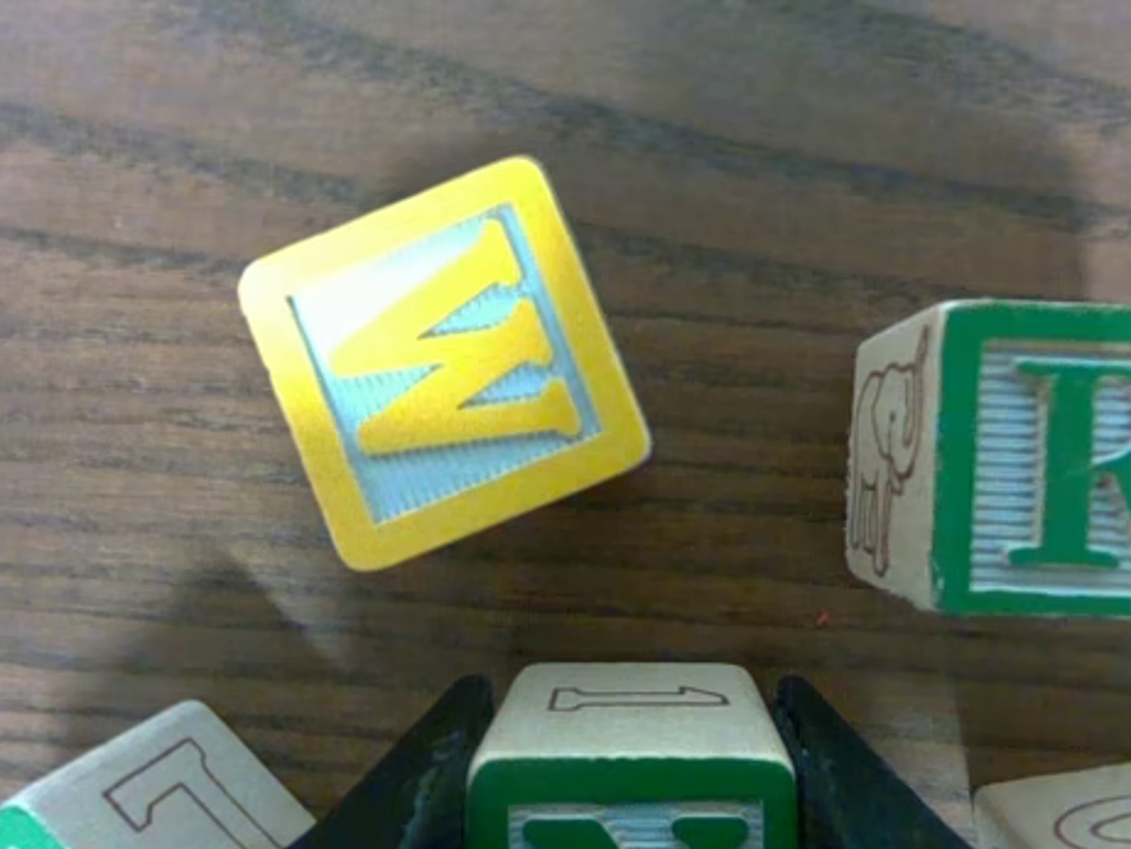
> Compared to 0.6 inches, is the block at column 423, row 315 wider?
(A) Yes (B) No
(A) Yes
> From this vantage point, how far off is the block at column 423, row 315?
(A) 6 inches (B) 4 inches (C) 3 inches
(C) 3 inches
